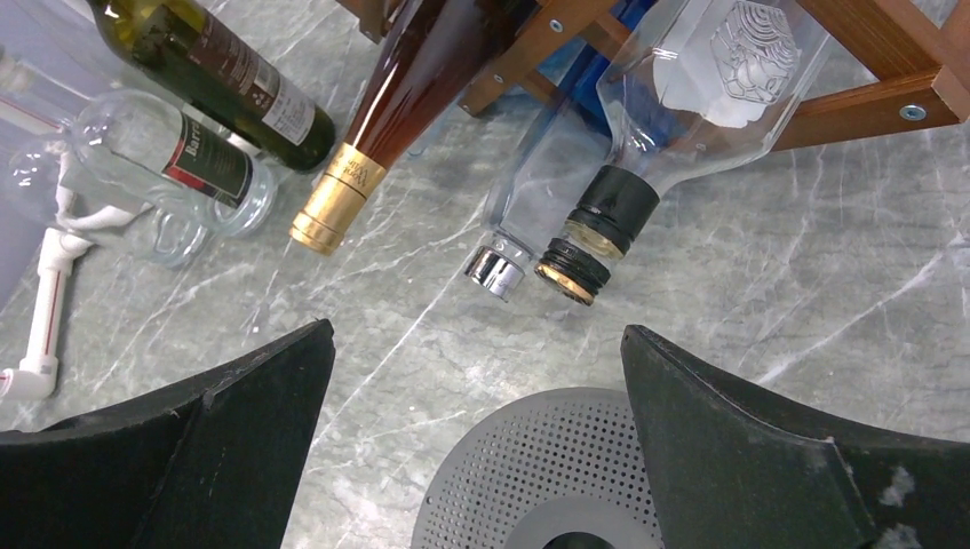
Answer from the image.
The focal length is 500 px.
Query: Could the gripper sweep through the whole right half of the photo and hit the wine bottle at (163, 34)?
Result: No
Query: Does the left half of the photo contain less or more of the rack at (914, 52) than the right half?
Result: Less
